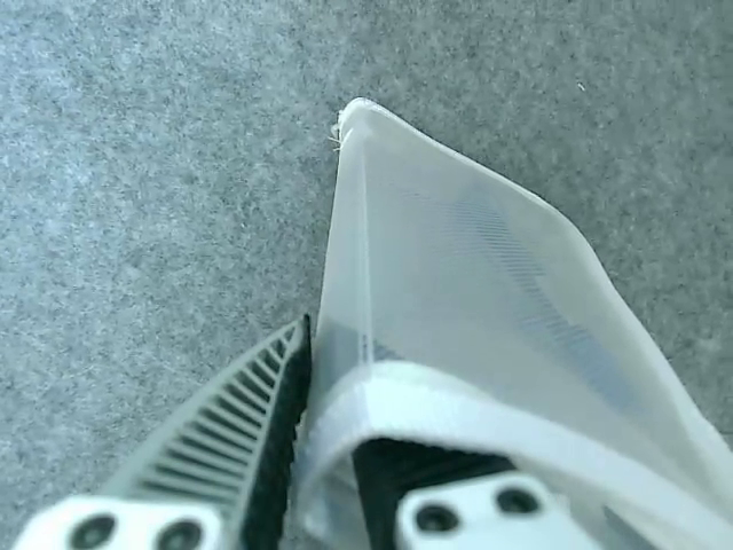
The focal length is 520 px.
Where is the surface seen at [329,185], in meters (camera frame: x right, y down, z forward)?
(-0.018, -0.046, 0.252)

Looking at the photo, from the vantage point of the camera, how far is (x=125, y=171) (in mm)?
233

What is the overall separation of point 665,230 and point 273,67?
22.5 centimetres

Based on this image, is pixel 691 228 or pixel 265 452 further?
pixel 691 228

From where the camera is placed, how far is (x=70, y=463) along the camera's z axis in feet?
0.81

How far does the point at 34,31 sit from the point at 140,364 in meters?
0.15

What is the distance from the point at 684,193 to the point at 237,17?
0.816 feet

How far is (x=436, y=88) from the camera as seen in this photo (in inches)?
10.05

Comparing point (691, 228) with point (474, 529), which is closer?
point (474, 529)

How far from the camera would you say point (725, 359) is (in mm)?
304

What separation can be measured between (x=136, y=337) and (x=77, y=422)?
1.93 inches

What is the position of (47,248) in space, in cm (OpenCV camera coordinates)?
(-14.1, -1.3, 23.0)

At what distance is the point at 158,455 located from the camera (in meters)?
0.08

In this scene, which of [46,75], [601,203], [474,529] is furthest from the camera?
[601,203]

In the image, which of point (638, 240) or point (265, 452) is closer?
point (265, 452)

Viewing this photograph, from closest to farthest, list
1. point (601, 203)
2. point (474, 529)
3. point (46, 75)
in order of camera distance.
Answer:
point (474, 529)
point (46, 75)
point (601, 203)

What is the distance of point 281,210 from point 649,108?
0.664 feet

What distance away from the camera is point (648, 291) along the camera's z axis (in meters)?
0.29

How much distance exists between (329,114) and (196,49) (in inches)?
2.55

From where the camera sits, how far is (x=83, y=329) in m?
0.24

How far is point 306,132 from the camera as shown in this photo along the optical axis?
0.808 ft

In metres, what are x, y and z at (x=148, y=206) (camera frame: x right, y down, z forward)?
(-0.099, -0.033, 0.236)

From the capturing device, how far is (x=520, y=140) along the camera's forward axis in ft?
0.88
